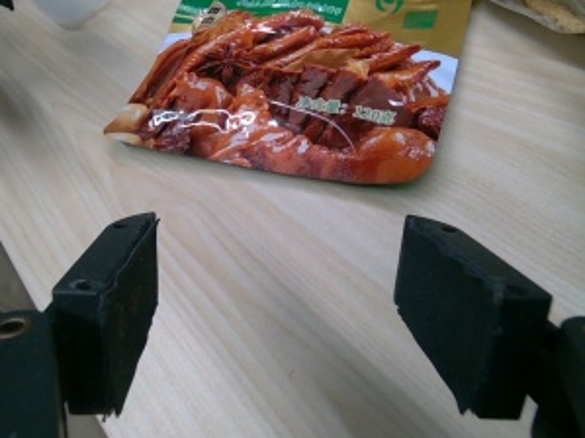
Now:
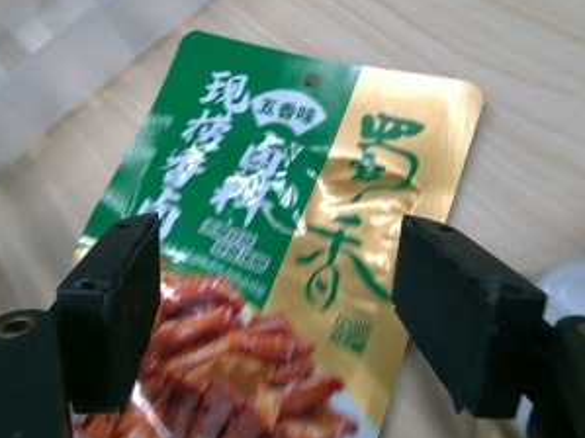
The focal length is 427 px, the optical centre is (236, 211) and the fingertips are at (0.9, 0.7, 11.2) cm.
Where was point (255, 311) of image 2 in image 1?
[335, 24]
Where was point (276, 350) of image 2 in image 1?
[358, 40]
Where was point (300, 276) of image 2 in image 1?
out of view
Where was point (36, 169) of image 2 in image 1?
[120, 9]
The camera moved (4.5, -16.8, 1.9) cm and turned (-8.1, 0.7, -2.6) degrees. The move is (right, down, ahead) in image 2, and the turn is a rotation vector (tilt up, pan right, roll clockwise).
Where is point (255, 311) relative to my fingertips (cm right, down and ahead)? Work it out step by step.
Match in image 1: (335, 24)
Lens distortion: small
Without the rotation = (335, 24) rotated by (8.1, -0.7, 2.6) degrees = (347, -47)
Parallax in y = -47 − 311 = -358 px
Pixels from centre = -47 − 211 = -258 px
Depth = (focal length × move down − pixels from centre × move ahead) / parallax = (427 × (-16.8) − (-258) × 1.9) / (-358) = (-7173.6 − (-490.2)) / (-358) = -6683.4 / (-358) = 18.7 cm
Right of the camera = (x − centre x) × depth / focal length = (255 − 236) × 18.7 / 427 = 0.8 cm
Down from the camera = (y − centre y) × depth / focal length = (311 − 211) × 18.7 / 427 = 4.4 cm
From the fingertips = (right, down, depth) − fingertips = (0.8, 4.4, 18.7) − (0.9, 0.7, 11.2) = (-0.1, 3.7, 7.5) cm
Would the fingertips close on that exact spot? no
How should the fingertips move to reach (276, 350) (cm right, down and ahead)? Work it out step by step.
Match in image 1: (358, 40)
Lens distortion: small
Without the rotation = (358, 40) rotated by (8.1, -0.7, 2.6) degrees = (370, -28)
Parallax in y = -28 − 350 = -378 px
Pixels from centre = -28 − 211 = -239 px
Depth = (focal length × move down − pixels from centre × move ahead) / parallax = (427 × (-16.8) − (-239) × 1.9) / (-378) = (-7173.6 − (-454.1)) / (-378) = -6719.5 / (-378) = 17.8 cm
Right of the camera = (x − centre x) × depth / focal length = (276 − 236) × 17.8 / 427 = 1.7 cm
Down from the camera = (y − centre y) × depth / focal length = (350 − 211) × 17.8 / 427 = 5.8 cm
From the fingertips = (right, down, depth) − fingertips = (1.7, 5.8, 17.8) − (0.9, 0.7, 11.2) = (0.8, 5.1, 6.6) cm
Would the fingertips close on that exact spot? no
